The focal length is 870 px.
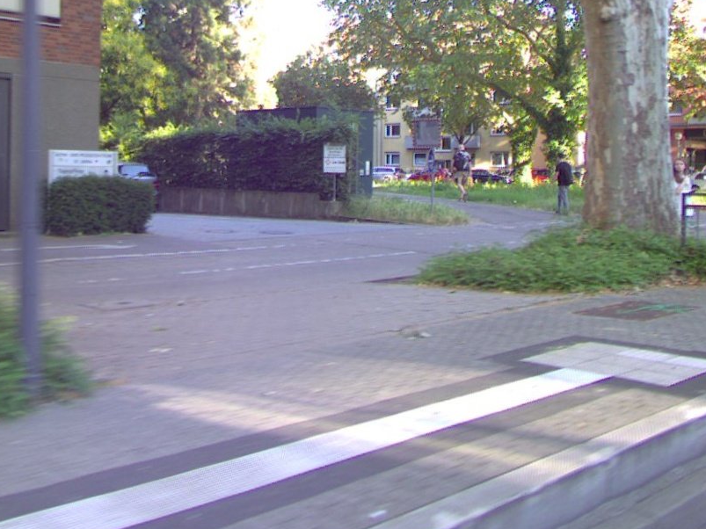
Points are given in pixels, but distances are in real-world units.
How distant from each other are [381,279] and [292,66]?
43966 millimetres

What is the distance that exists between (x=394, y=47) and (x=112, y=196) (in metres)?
45.7

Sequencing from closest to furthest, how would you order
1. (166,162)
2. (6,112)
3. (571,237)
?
(571,237), (6,112), (166,162)

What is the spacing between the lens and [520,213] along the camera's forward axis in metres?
24.8

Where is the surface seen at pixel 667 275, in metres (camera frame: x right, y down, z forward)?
(3.35, 0.08, 10.16)

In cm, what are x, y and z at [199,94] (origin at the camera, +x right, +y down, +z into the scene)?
(-806, -855, 4471)

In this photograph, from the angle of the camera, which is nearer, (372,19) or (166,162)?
(166,162)

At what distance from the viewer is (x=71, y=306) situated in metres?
8.52

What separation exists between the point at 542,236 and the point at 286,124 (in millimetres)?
14961

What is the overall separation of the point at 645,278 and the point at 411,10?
49521 mm

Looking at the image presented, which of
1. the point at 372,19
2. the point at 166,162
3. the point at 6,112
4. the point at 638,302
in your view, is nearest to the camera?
the point at 638,302

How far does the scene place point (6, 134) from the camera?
16277mm

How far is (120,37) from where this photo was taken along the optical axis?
41379 millimetres

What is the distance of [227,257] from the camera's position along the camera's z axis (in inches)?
525

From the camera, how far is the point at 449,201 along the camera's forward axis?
1084 inches

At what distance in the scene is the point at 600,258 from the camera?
376 inches

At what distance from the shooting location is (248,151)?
83.8 feet

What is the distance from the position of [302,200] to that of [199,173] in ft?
15.3

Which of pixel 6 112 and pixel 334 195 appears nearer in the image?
pixel 6 112

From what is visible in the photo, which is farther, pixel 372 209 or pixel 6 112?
pixel 372 209

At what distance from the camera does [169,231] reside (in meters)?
16.7

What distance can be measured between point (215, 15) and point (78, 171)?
29.6 meters

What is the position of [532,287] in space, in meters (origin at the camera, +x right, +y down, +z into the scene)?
(1.80, 0.20, 9.43)
